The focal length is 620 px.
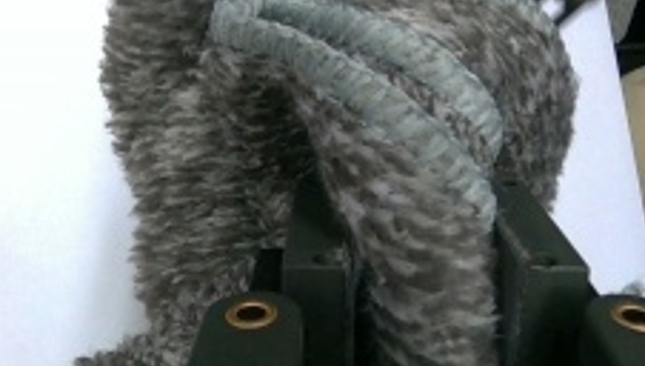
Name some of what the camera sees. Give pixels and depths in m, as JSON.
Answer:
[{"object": "cloth", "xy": [346, 90], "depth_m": 0.079}]

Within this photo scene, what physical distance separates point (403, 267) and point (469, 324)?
11 mm

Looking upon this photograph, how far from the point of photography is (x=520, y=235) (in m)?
0.080

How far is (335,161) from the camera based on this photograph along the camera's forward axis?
8.2cm

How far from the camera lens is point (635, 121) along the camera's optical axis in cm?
36.5

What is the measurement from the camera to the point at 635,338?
66 millimetres

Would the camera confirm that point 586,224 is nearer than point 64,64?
Yes

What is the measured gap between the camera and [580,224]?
252 mm

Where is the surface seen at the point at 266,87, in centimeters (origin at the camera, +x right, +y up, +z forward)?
(-0.8, 1.4, 9.1)

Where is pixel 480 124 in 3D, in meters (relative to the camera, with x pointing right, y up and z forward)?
(0.022, 0.008, 0.085)

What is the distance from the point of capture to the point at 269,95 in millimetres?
93

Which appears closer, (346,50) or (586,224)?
(346,50)

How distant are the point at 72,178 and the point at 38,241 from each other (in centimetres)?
3.0

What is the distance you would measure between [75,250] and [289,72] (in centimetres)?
20.8

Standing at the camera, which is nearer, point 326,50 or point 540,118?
point 326,50

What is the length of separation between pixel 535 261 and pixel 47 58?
10.72 inches

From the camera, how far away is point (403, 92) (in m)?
0.081

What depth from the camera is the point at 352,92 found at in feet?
0.260
